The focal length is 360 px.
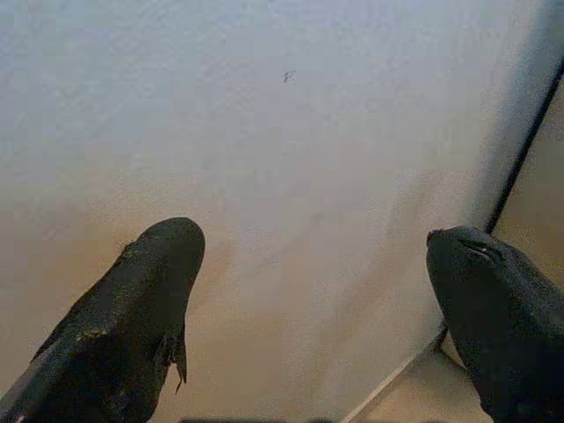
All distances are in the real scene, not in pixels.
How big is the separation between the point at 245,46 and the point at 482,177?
0.42m

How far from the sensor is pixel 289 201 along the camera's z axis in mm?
234

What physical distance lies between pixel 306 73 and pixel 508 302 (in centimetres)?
15.5

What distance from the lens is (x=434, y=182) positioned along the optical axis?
382 mm

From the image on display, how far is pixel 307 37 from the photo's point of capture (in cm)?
18.0

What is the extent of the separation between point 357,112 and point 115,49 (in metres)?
0.15

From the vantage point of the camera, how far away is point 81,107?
130 millimetres

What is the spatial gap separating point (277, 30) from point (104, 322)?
15.1 centimetres

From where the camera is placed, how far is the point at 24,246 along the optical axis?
139 millimetres

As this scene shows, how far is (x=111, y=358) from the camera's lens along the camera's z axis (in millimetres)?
61

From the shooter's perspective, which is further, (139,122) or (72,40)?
(139,122)

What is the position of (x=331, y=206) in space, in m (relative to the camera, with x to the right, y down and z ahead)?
(0.035, -0.006, 0.270)

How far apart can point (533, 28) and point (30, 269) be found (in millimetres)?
452

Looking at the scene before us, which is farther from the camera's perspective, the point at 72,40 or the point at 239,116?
the point at 239,116

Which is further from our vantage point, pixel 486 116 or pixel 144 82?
pixel 486 116

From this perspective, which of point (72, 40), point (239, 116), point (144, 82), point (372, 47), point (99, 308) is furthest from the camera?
point (372, 47)

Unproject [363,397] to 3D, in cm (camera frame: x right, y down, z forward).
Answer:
(15.3, 35.3, 69.9)

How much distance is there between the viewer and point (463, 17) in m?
0.26

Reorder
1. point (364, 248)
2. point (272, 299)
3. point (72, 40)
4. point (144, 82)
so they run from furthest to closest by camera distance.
point (364, 248), point (272, 299), point (144, 82), point (72, 40)

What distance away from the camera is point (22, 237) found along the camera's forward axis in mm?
138

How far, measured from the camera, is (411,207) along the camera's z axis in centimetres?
37.5

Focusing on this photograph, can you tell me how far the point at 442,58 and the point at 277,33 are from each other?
164 millimetres

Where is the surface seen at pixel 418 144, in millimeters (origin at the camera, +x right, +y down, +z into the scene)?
(117, -61, 315)
